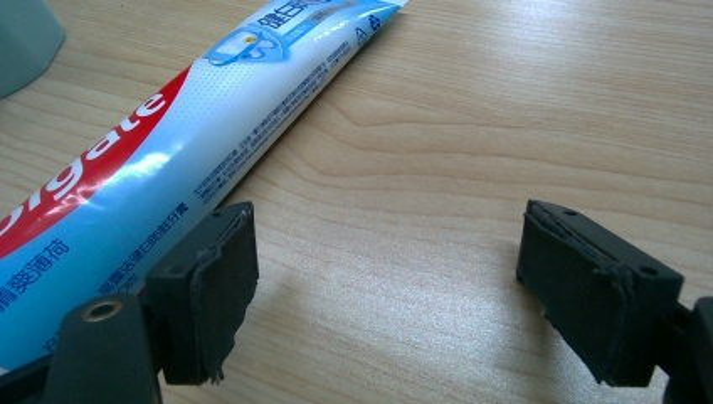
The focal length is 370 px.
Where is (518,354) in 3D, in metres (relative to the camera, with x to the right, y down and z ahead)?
(0.043, 0.040, 0.096)

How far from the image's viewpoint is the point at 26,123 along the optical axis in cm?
16.6

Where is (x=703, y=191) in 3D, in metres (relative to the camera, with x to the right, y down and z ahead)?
(0.107, -0.003, 0.112)

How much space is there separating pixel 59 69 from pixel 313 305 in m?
0.185

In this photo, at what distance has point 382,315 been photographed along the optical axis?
105 mm

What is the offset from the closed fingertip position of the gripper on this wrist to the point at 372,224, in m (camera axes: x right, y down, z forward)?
(-0.003, 0.001, 0.007)

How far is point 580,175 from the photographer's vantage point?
0.119 meters

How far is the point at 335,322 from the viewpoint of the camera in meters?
0.105

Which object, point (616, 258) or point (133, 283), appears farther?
point (133, 283)

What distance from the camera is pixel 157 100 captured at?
115 mm

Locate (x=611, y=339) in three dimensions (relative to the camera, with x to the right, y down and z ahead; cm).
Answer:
(4.3, 2.3, 6.1)

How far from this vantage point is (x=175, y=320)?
2.46 inches

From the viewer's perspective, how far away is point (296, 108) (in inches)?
5.32

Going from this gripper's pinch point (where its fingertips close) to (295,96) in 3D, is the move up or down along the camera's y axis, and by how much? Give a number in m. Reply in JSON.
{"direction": "up", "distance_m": 0.045}

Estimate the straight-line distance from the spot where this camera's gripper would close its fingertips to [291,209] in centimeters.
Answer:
3.4

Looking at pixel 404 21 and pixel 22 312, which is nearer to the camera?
pixel 22 312

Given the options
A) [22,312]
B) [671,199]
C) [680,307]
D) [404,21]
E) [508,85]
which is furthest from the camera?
[404,21]

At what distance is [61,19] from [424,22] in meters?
0.207

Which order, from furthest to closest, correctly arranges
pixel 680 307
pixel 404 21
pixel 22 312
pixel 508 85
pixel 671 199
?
1. pixel 404 21
2. pixel 508 85
3. pixel 671 199
4. pixel 22 312
5. pixel 680 307

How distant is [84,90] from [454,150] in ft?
0.571

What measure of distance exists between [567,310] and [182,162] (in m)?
0.105

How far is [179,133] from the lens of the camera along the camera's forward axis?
10.9cm

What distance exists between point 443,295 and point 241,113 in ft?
0.279

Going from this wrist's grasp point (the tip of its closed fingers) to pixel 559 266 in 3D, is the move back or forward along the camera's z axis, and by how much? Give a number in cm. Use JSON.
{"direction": "back", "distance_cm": 3.8}

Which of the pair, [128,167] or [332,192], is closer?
[128,167]

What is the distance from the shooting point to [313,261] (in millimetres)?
115

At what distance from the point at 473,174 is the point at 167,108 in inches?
3.97
